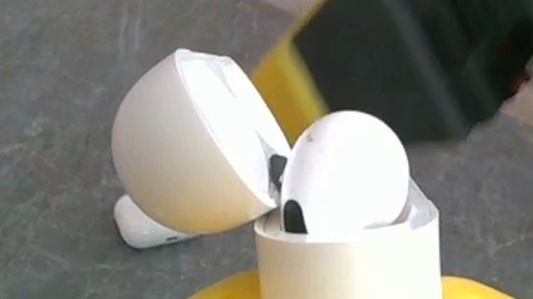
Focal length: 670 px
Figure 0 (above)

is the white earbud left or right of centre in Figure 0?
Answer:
right
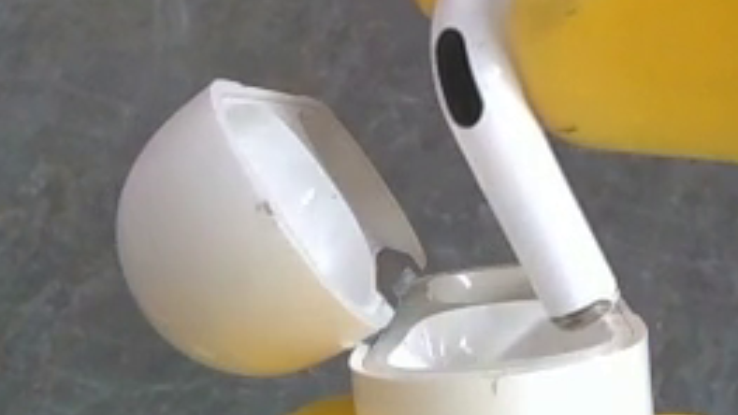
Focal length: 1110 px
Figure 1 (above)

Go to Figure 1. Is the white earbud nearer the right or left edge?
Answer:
right
